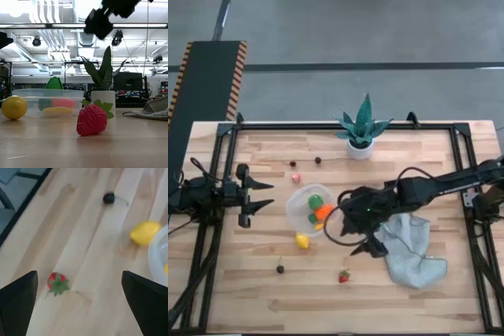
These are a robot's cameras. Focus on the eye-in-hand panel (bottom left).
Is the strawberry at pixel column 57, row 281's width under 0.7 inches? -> No.
